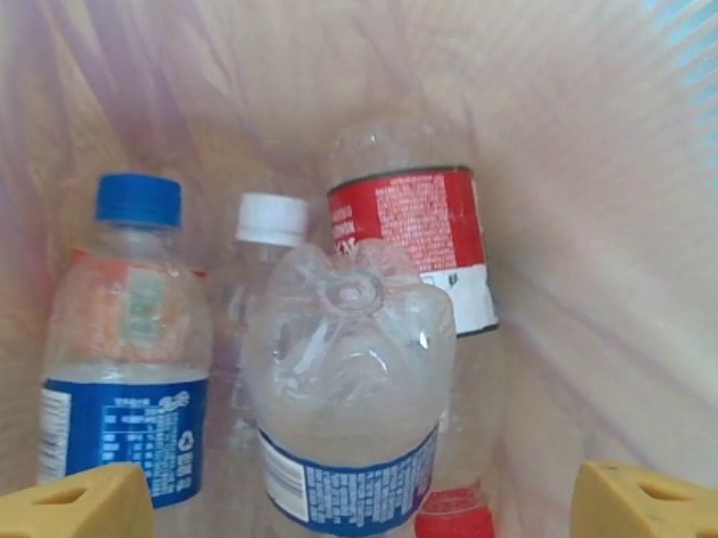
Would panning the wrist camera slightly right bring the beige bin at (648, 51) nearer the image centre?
yes

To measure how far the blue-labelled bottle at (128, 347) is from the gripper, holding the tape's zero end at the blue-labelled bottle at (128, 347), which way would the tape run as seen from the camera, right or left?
right

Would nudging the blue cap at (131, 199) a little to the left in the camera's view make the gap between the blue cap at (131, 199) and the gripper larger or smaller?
larger

